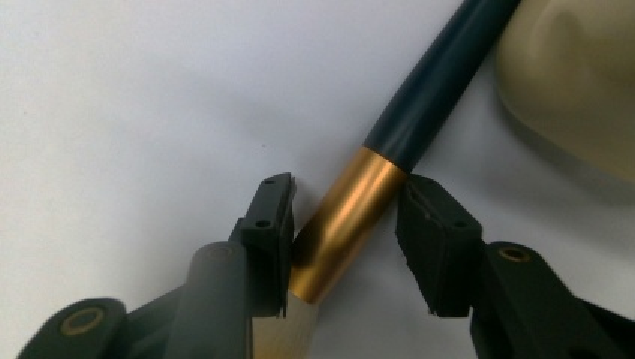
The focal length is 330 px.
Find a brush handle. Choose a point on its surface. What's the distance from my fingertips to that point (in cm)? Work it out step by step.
Where the fingertips would meet: pixel (342, 197), depth ≈ 11.2 cm
Brush handle: pixel (421, 103), depth ≈ 9.1 cm
Ahead = object depth - fingertip depth = 9.1 - 11.2 = -2.1 cm
Right of the fingertips ≈ 2.0 cm
Down from the fingertips ≈ -2.7 cm
Straight-line distance = √(ahead² + right² + down²) = √((-2.1)² + 2.0² + (-2.7)²) = 4.0 cm
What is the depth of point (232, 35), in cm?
10.5
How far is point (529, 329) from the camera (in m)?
0.047
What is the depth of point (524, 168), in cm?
10.4
